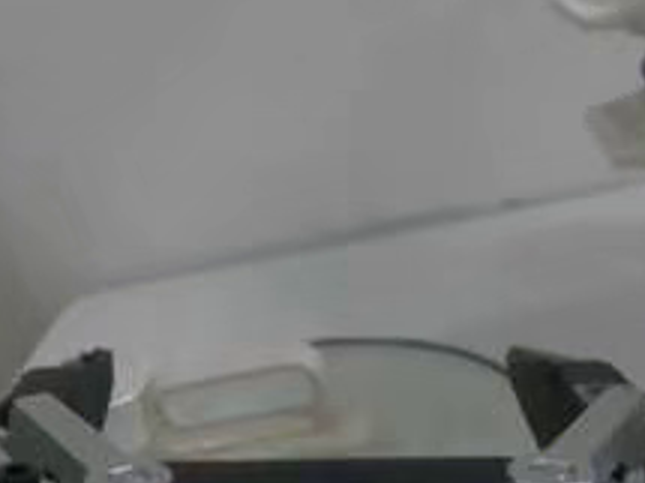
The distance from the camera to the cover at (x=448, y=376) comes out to 53.9 cm.
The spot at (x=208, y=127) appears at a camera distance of 75.4 cm.
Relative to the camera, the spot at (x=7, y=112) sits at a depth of 75.8 cm.
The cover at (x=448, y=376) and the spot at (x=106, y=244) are 35.6 cm apart.
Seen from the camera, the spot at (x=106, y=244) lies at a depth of 79.2 cm.
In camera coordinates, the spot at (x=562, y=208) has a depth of 73.7 cm.
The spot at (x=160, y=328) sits 68.4 cm from the camera.
